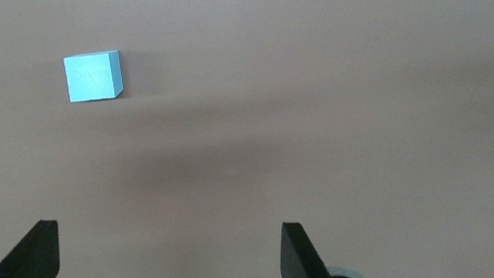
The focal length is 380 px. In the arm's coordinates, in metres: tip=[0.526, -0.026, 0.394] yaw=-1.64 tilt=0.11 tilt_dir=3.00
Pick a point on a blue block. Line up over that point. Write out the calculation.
Blue block: pixel (93, 73)
Where the gripper would land: (190, 75)
Offset right in the picture ≈ -0.128 m
Offset up in the picture ≈ 0.014 m
Picture right, in the arm's axes = (cos(yaw), sin(yaw)) = (cos(-1.64), sin(-1.64)) = (-0.069, -0.998)
Picture up, in the arm's axes = (-sin(yaw), cos(yaw)) = (0.998, -0.069)
Move = offset right × picture right + offset up × picture up = -0.128 × (-0.069, -0.998) + 0.014 × (0.998, -0.069) = (0.023, 0.127) m
Goal = tip + move = (0.526, -0.026) + (0.023, 0.127) = (0.549, 0.101) m
Length of the move = √(0.023² + 0.127²) = 0.129 m
Lined up to begin with (within 0.02 m)? 0.129 ≥ 0.02, so no
